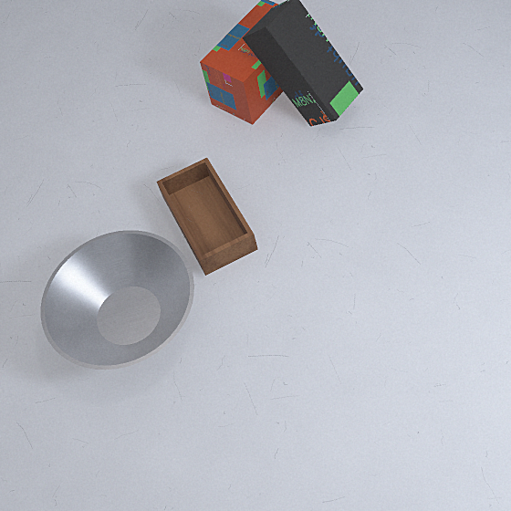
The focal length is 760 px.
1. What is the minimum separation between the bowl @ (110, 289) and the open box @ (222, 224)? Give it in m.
0.015 metres
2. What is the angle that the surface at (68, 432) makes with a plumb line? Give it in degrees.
90°
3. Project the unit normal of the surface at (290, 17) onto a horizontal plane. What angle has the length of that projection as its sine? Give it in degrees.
50°
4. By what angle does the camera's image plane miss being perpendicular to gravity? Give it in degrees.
33°
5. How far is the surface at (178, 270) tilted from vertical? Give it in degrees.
42°
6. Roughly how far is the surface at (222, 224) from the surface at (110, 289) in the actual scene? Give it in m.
0.104 metres
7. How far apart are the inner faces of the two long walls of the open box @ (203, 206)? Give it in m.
0.040 metres
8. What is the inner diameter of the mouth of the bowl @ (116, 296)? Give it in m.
0.110 metres
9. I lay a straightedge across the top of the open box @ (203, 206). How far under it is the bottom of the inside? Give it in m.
0.019 metres
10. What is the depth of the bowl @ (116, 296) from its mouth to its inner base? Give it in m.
0.031 metres
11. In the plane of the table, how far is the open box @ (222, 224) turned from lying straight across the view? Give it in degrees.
64°
